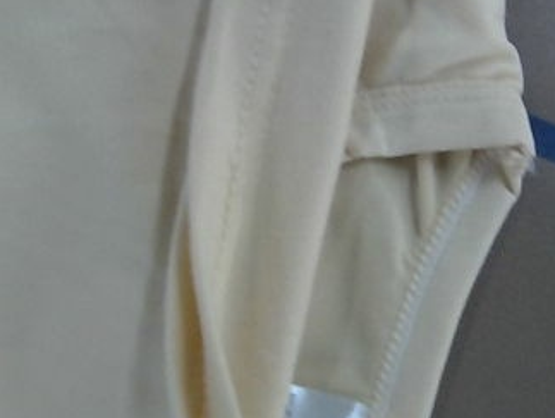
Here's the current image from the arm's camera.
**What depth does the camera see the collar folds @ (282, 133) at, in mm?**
203

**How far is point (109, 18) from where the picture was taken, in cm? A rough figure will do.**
21

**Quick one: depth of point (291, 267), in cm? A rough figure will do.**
20

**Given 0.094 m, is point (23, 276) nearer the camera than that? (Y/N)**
N.

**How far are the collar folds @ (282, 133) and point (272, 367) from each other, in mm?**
58

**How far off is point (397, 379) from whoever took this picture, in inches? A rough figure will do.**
8

